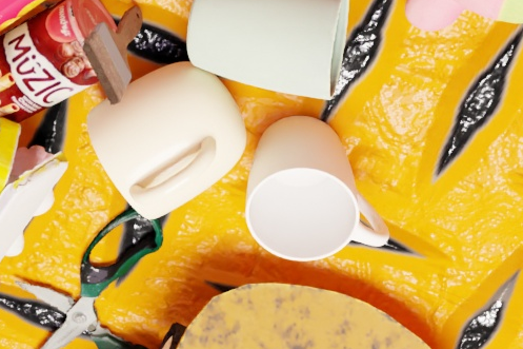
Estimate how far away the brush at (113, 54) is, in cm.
67.5
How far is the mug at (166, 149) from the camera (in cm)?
71.6
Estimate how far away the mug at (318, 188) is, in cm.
73.6
